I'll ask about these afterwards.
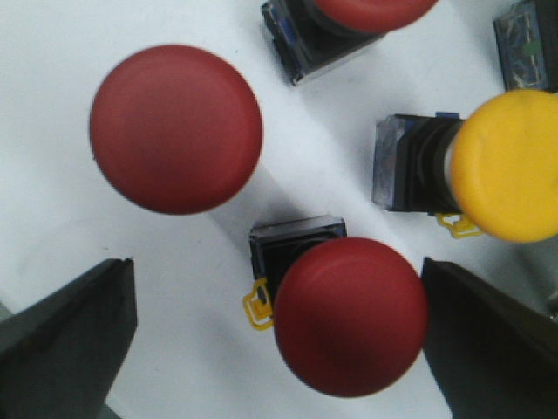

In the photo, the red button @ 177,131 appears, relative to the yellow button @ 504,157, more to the left.
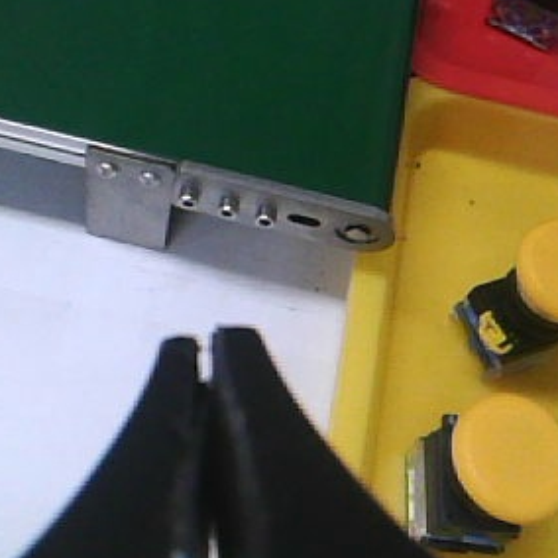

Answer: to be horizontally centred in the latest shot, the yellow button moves left.
